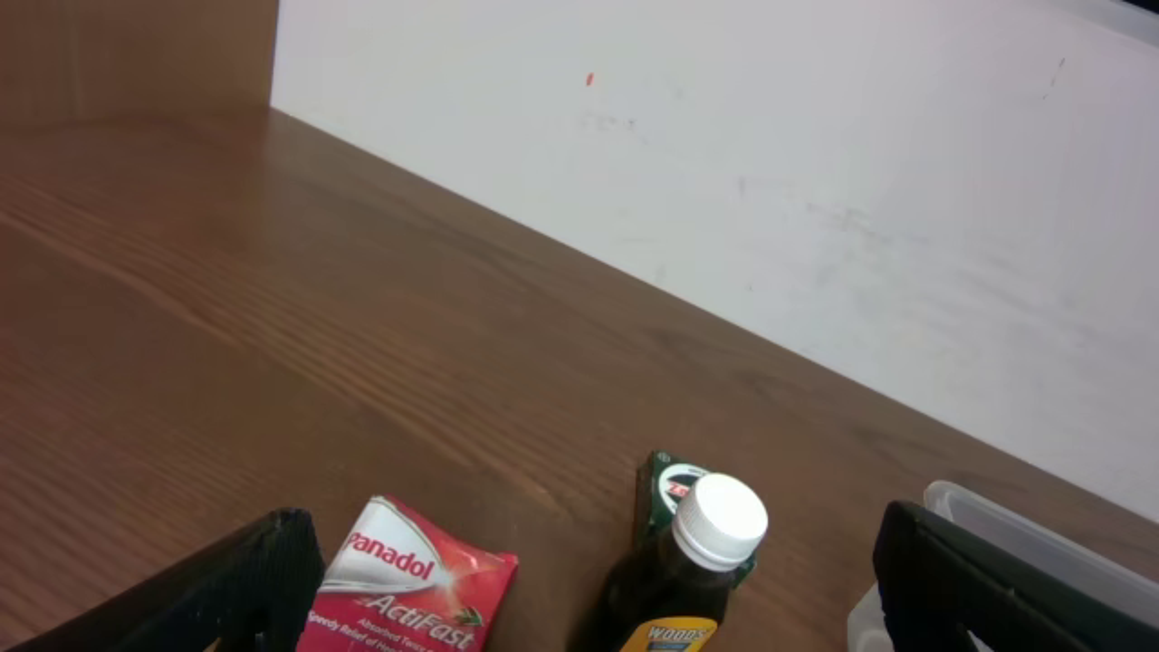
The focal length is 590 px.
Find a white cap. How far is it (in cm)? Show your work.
Location: (721, 518)
Edges: (691, 560), (747, 486)
Span in the image = √((747 - 691)² + (560 - 486)²) = 93 px
True span ≈ 3.4 cm
Distance from the camera = focal length × true span / span in the image = 590 × 3.4 / 93 = 21.6 cm
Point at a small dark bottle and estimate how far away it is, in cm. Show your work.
Location: (658, 613)
Edges: (631, 552), (725, 610)
Span in the image = √((725 - 631)² + (610 - 552)²) = 110 px
True span ≈ 4.0 cm
Distance from the camera = focal length × true span / span in the image = 590 × 4.0 / 110 = 21.5 cm
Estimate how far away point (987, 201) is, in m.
0.51
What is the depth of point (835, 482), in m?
0.44
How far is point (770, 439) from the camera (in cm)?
46.0
